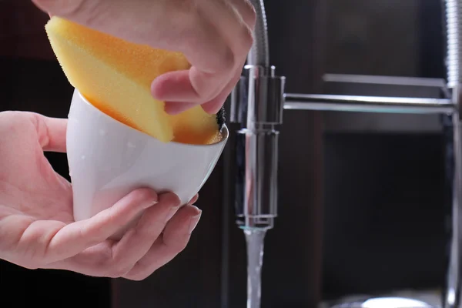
[request] Determine whether the white cup at x=128, y=162 is positioned at a distance of less than 9 in from the camera.
A: Yes B: No
[reply] B
[request] What's the distance to the sponge at x=127, y=81 from the camera position?
A: 15.8 in B: 33.0 in C: 69.1 in
[reply] A
[request] I'm trying to tell which is farther from the camera, the spot at x=310, y=100 or the spot at x=104, y=140.
A: the spot at x=104, y=140 B: the spot at x=310, y=100
[reply] B
[request] Order the spot at x=61, y=195 and the spot at x=115, y=24 by distance to the camera: which is closest?
A: the spot at x=61, y=195 B: the spot at x=115, y=24
[reply] B
[request] Distance between the sponge at x=127, y=81 and the white cup at x=128, y=162 please
A: 0.4 in B: 1.7 in C: 0.8 in
[reply] B
[request] What distance is there between the spot at x=310, y=100 and the spot at x=61, y=195?
A: 2.2 in B: 15.2 in C: 4.2 in D: 8.0 in
[reply] D
